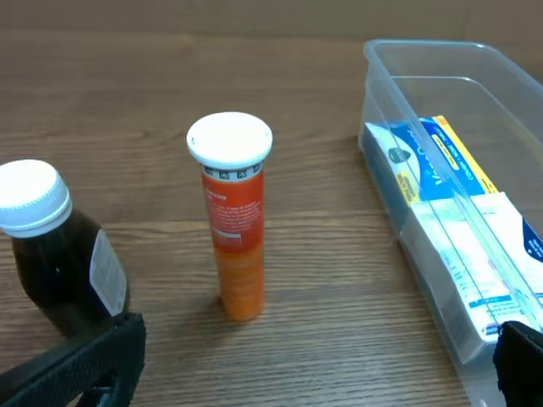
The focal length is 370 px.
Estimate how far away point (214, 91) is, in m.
0.43
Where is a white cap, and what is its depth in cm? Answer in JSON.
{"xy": [22, 191], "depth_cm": 14.9}
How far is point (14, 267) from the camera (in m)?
0.25
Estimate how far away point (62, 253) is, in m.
0.17
